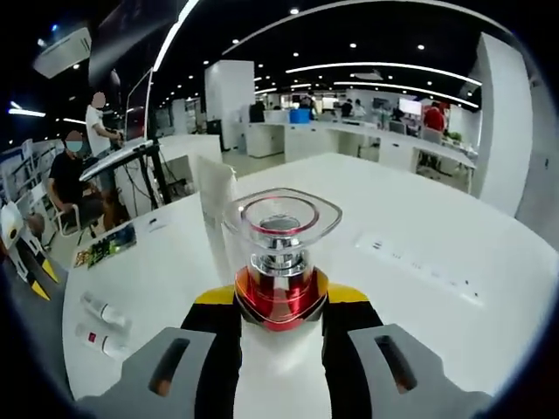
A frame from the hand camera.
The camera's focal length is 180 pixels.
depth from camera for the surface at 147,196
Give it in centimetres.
I'd say 143.5 centimetres.
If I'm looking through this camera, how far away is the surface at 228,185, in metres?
About 0.102 metres from the camera.
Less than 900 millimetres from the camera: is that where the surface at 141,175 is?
No.
